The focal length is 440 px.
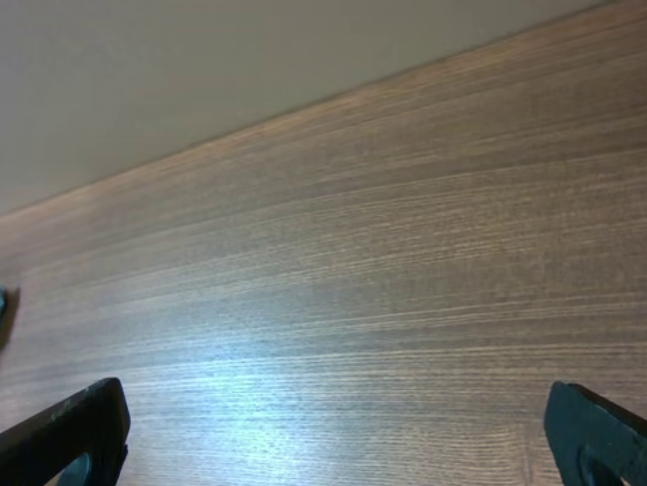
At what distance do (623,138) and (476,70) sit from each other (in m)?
0.123

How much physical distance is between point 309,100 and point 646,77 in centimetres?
26.3

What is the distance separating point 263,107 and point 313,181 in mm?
97

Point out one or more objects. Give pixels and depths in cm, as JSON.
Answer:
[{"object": "plain pale wall", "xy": [189, 81], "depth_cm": 38.4}]

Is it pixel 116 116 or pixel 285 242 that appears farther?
pixel 116 116

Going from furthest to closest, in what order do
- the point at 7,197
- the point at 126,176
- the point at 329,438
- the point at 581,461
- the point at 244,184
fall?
the point at 7,197 > the point at 126,176 > the point at 244,184 > the point at 329,438 > the point at 581,461

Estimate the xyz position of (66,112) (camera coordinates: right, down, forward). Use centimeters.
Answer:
(-24.0, -12.2, 41.9)

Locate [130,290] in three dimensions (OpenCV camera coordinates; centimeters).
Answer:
(-18.7, 4.7, 43.5)

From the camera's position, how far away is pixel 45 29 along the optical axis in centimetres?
33.2

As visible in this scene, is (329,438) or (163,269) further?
(163,269)

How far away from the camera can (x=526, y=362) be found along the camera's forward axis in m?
0.250

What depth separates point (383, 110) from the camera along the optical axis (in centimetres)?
37.1

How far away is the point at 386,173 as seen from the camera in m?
0.346

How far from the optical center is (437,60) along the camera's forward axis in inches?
14.26

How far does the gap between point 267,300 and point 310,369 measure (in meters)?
0.070

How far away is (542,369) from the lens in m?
0.245

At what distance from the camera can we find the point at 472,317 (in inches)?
10.79

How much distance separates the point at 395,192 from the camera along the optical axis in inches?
13.19
